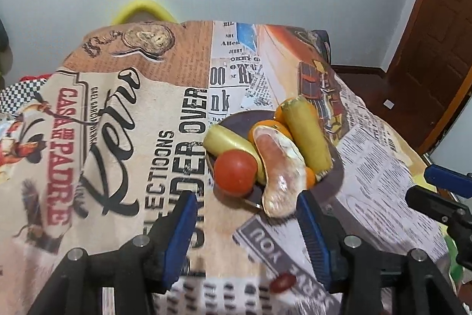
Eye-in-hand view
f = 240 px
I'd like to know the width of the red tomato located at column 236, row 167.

1.7 inches

